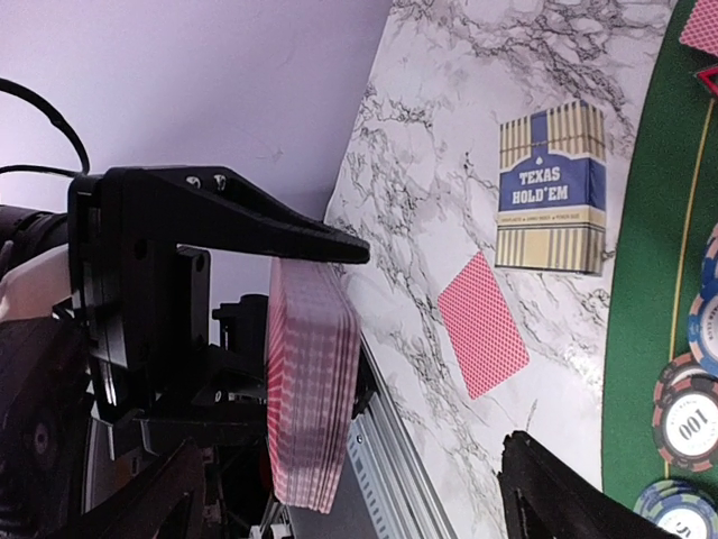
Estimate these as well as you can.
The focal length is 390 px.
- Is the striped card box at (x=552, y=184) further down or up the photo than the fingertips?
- In the photo, the striped card box at (x=552, y=184) appears further up.
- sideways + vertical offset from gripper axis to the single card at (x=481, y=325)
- The alignment correction needed for the single card at (x=481, y=325) in the gripper frame is 9.0 cm to the right and 5.9 cm down.
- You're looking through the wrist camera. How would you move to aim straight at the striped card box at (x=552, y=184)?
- Slide 10.6 cm to the right and 4.7 cm up.
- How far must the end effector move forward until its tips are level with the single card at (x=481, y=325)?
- 14.8 cm from the fingertips.
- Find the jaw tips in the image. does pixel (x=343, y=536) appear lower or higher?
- In the image, pixel (x=343, y=536) appears lower than the jaw tips.
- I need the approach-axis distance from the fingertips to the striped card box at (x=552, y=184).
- About 12.0 cm, forward only.
